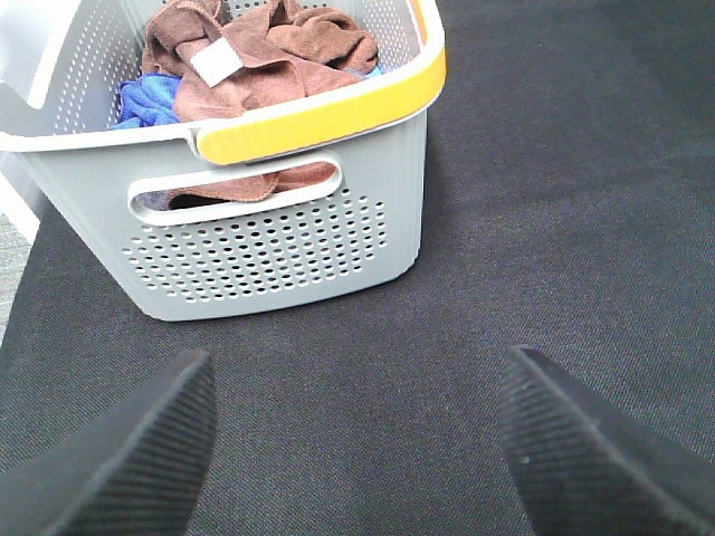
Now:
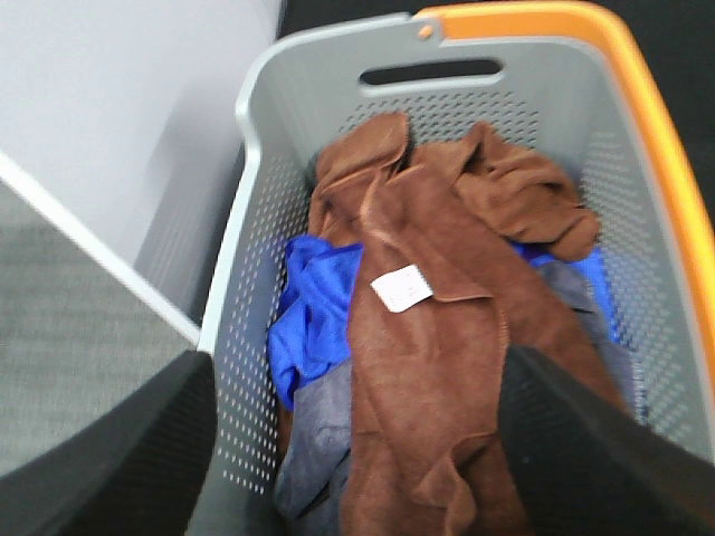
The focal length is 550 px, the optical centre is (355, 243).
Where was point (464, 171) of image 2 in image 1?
[272, 25]
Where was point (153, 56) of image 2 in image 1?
out of view
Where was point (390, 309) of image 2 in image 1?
[209, 85]
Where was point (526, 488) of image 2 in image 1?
on the gripper
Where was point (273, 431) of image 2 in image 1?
hidden
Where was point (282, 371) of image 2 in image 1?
hidden
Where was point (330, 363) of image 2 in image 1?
hidden
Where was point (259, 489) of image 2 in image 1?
hidden
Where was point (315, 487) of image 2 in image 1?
hidden
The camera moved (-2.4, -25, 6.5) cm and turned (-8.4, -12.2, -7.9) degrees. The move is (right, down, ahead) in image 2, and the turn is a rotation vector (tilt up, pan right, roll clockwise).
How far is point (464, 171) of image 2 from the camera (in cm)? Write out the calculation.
Same point in image 1: (272, 25)
Lens distortion: small
Without the rotation = (272, 25) rotated by (8.4, 12.2, 7.9) degrees = (427, -76)
Parallax in y = -76 - 171 = -247 px
Pixels from centre = -76 - 243 = -319 px
Depth = (focal length * move down - pixels from centre * move ahead) / parallax = (550 * (-25) - (-319) * 6.5) / (-247) = (-13750 - (-2073.5)) / (-247) = -11676.5 / (-247) = 47.3 cm
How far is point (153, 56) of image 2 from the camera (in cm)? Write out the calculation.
Same point in image 1: out of view, so can't triangulate
Estimated depth: about 52.0 cm
